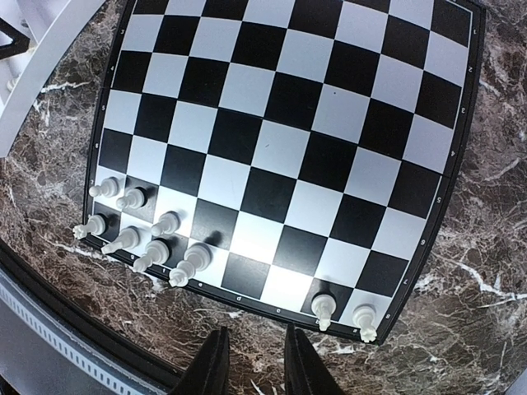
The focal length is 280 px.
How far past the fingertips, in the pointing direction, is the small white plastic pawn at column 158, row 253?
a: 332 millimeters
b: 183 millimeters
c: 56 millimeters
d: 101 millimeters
d
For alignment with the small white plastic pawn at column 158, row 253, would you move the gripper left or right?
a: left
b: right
a
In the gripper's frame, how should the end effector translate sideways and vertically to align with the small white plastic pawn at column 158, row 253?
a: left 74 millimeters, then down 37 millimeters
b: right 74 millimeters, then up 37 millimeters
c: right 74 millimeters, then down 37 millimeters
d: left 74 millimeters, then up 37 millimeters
a
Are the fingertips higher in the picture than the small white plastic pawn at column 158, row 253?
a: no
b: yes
a
